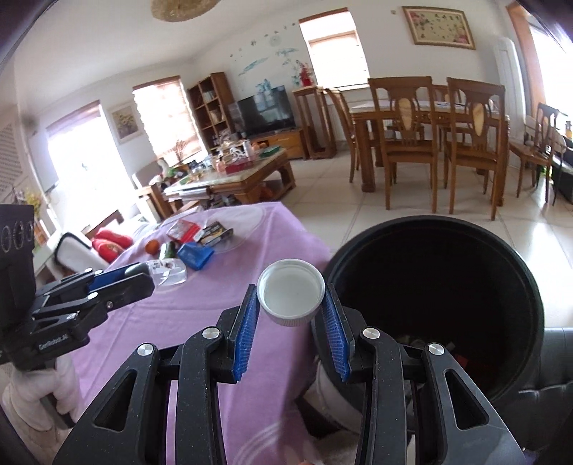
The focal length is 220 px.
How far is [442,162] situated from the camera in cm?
197.8

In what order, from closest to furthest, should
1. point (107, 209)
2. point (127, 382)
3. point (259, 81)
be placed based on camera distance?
point (127, 382) < point (107, 209) < point (259, 81)

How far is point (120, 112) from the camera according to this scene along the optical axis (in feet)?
8.16

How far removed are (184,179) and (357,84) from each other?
2.85 m

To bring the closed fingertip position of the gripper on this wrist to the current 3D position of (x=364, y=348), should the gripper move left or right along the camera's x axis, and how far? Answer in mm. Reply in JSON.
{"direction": "right", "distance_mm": 28}

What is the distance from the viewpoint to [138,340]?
0.819 ft

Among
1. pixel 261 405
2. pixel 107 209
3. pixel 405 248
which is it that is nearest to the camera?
pixel 261 405

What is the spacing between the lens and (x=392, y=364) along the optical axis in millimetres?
60

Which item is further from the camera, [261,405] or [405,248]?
[405,248]

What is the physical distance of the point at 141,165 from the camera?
9.964 feet

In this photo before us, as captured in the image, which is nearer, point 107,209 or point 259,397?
point 259,397

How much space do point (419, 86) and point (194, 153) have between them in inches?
160.76

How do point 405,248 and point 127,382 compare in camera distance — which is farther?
point 405,248

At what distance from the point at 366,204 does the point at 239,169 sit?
118.4 cm

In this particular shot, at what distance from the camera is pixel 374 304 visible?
0.32 meters

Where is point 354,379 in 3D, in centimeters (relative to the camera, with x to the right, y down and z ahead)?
(2.4, 4.9, 6.4)

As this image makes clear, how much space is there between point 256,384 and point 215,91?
450.4 cm

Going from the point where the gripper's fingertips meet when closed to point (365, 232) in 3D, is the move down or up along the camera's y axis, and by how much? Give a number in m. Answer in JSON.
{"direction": "up", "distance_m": 0.046}

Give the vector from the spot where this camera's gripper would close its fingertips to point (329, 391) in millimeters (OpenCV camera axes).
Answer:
(35, 93, 26)

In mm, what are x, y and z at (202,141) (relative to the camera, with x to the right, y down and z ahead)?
(-1758, -2032, 4045)

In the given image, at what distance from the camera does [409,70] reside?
2.10 meters

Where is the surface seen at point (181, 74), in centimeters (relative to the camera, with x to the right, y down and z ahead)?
(-219.6, -342.2, 325.4)

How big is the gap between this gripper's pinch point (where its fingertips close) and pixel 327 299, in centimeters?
2.9

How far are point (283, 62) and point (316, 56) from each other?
58.0 cm

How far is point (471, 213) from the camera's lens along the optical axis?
130.5 cm

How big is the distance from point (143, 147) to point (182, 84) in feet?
5.42

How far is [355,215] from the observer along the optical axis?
1724 millimetres
